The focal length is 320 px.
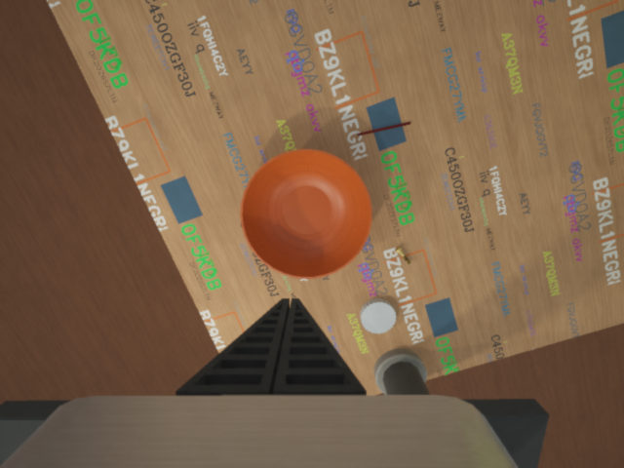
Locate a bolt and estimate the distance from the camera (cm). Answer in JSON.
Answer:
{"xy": [402, 253], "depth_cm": 50.6}

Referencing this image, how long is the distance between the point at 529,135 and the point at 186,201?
53.0 centimetres

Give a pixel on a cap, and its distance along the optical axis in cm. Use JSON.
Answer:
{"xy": [377, 316], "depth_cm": 52.8}

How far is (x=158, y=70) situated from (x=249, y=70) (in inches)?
5.11

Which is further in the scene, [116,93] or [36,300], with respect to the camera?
[36,300]

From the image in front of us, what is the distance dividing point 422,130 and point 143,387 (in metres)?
1.84

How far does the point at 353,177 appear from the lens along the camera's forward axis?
43.9 cm

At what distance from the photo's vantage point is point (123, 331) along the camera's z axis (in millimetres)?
1568

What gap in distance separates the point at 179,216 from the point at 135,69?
21.8 cm

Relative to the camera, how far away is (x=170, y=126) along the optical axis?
1.541 ft

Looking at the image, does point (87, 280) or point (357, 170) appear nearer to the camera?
point (357, 170)

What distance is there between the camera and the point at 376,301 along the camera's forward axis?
52.4 cm

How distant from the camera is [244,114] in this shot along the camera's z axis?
0.47 meters

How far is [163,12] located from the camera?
433mm

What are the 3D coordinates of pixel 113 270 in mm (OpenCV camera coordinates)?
(-936, 172, 1488)

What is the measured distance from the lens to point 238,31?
43.8 cm

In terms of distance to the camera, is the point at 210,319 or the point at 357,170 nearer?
the point at 357,170

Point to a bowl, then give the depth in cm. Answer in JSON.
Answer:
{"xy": [306, 214], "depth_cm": 49.6}

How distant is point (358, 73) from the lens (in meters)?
0.45

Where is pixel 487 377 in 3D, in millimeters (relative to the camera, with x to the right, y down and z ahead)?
(895, 736, 1614)
